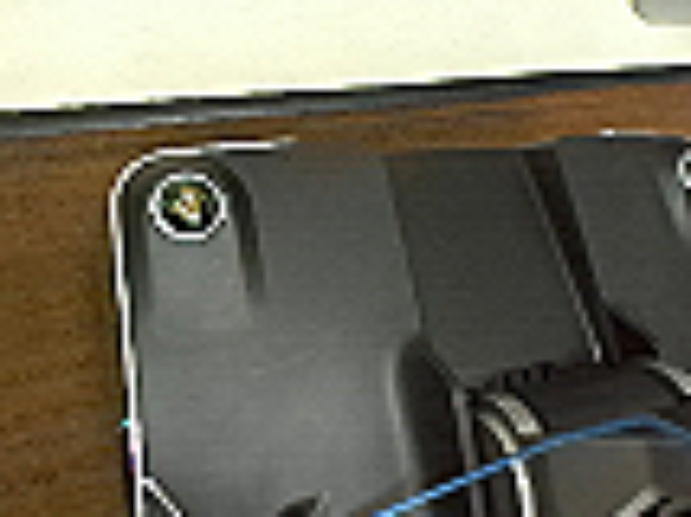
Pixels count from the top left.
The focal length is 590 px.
**How far away from the viewer does pixel (649,449) sit? (in millimeters) Number only.**
309

**How far away from the viewer does pixel (255,274) sit? (in millimeters) Number only.**
468

**How far away from the viewer does pixel (610,287) sit? (in millimeters) Number only.**
541

**How far away from the viewer does pixel (668,197) sit? (in millimeters) Number only.**
599

**How far away from the viewer does pixel (248,449) sit? (in millimeters) Number only.**
426

**How far away from the viewer does pixel (384,474) sit? (in millimeters) Number only.**
431

**is pixel (655,274) further away than 260 mm from cam**
yes

